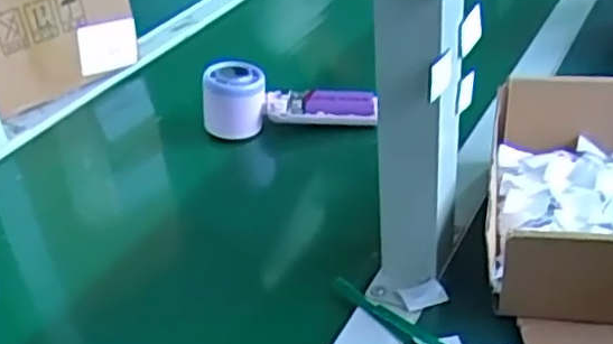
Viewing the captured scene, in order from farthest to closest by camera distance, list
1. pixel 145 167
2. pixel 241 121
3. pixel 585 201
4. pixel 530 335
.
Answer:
pixel 145 167, pixel 241 121, pixel 585 201, pixel 530 335

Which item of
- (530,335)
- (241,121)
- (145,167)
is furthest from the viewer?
(145,167)

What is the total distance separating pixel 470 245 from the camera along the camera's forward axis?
533 millimetres

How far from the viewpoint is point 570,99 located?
23.08 inches

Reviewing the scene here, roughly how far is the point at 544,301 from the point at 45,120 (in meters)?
0.534

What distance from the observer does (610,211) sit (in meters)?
0.502

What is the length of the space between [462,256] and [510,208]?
0.047m

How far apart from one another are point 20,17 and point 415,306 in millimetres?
487

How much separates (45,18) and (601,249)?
57.6 cm

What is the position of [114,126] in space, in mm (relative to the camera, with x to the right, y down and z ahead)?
(-213, -50, 838)

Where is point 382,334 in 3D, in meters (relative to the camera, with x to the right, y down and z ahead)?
(0.049, 0.104, 0.465)

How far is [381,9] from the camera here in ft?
1.369

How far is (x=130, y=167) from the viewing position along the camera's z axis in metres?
0.874

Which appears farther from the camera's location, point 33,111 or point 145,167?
point 145,167

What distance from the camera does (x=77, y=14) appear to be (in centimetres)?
77.5

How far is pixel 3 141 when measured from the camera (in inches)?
28.02

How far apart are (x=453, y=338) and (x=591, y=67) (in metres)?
0.524

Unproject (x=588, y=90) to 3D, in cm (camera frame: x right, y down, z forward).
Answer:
(21.9, -6.3, 57.9)

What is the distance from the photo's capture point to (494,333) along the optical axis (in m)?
0.452

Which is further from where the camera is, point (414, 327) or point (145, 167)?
point (145, 167)

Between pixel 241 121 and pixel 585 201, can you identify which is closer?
pixel 585 201

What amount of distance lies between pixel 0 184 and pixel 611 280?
0.547 meters

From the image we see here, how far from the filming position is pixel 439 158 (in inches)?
19.23
